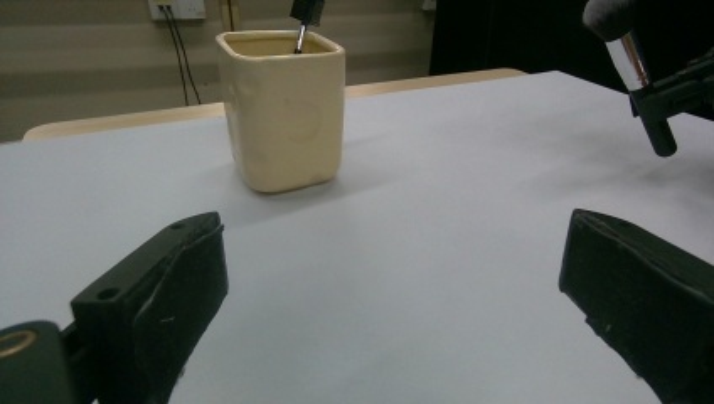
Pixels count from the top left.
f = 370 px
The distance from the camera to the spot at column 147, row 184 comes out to 30.0 centimetres.
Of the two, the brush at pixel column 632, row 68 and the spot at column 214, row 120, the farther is the spot at column 214, row 120.
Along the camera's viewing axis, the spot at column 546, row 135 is 42.9 centimetres out.
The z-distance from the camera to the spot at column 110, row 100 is 124.1 centimetres.
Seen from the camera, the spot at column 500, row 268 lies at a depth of 24.5 centimetres.
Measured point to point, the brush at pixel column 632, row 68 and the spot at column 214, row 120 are 40.7 centimetres apart.
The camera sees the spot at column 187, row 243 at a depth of 7.4 centimetres.
